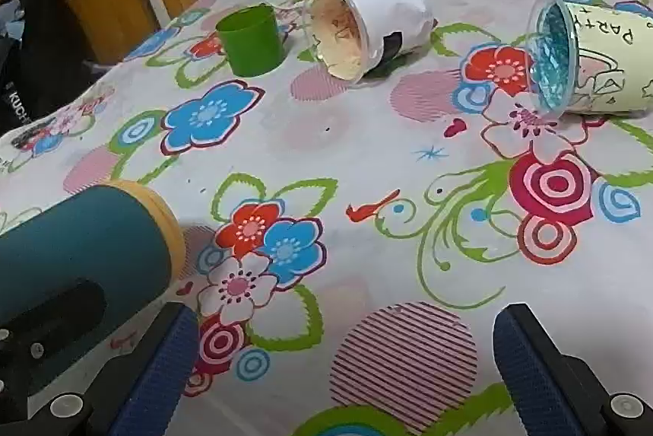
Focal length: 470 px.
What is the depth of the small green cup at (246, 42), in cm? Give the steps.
Physical size ≈ 4.8 cm
Endpoints: (224, 50), (278, 32)
Size in pixels = √((278 − 224)² + (50 − 32)²) = 57 px
Depth = focal length × physical size / size in pixels = 470 × 4.8 / 57 = 39.6 cm
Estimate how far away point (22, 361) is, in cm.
10.7
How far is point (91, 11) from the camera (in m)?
0.894
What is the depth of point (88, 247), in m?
0.164
